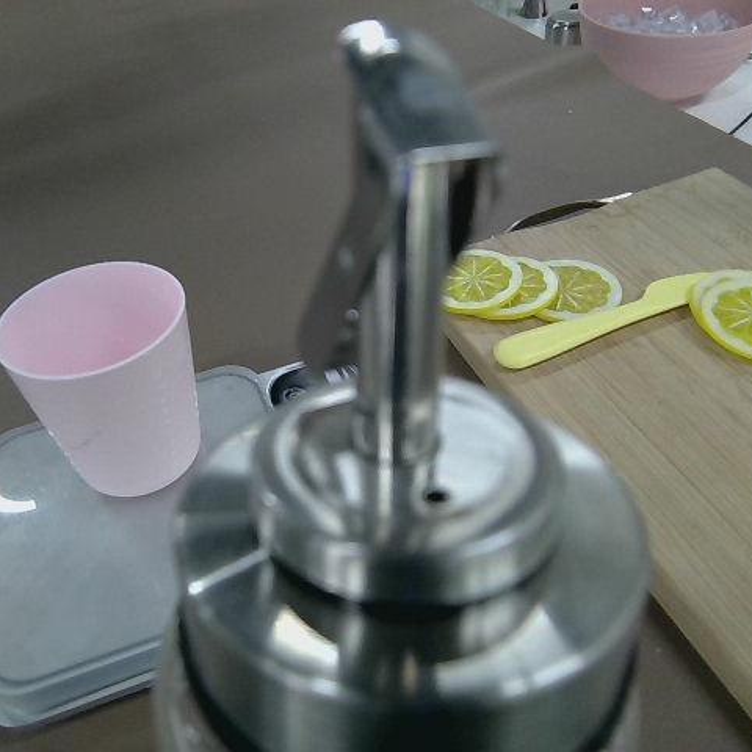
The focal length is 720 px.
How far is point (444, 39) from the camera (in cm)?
77.2
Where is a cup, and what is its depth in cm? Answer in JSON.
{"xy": [91, 343], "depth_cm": 33.0}
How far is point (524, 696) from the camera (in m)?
0.102
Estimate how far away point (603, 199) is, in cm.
50.1
